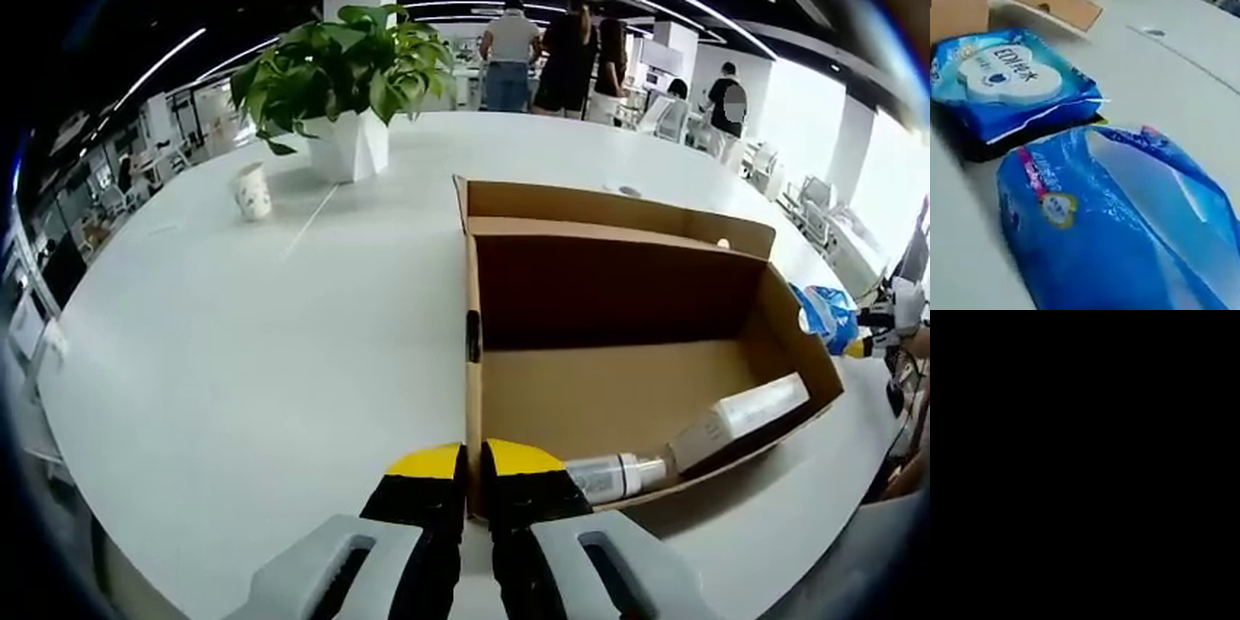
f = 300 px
Question: Need depth of the blue wipes pack at column 1015, row 83 from the camera. No need to be exact. Reply in plain English.
Answer: Seen from the camera, the blue wipes pack at column 1015, row 83 lies at a depth of 218 mm.

Question: Need depth of pixel column 958, row 88 from the camera. No need to be exact. Reply in plain English.
Answer: Seen from the camera, pixel column 958, row 88 lies at a depth of 227 mm.

Question: Need depth of pixel column 1233, row 194 from the camera. No need to be exact. Reply in plain English.
Answer: Seen from the camera, pixel column 1233, row 194 lies at a depth of 206 mm.

